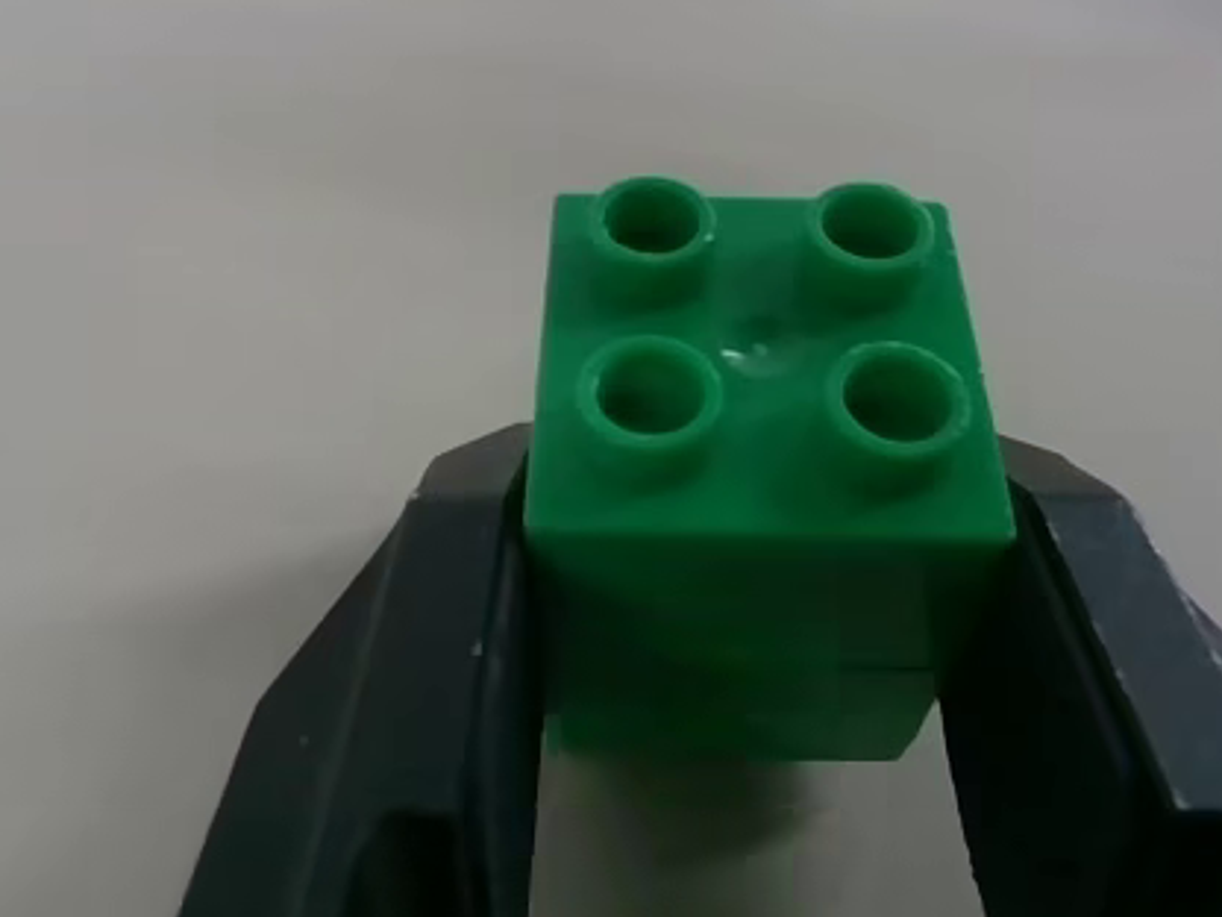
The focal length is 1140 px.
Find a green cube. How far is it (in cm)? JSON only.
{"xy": [768, 451], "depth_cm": 7.5}
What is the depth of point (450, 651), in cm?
6.3
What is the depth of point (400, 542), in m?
0.072
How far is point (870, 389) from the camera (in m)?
0.077
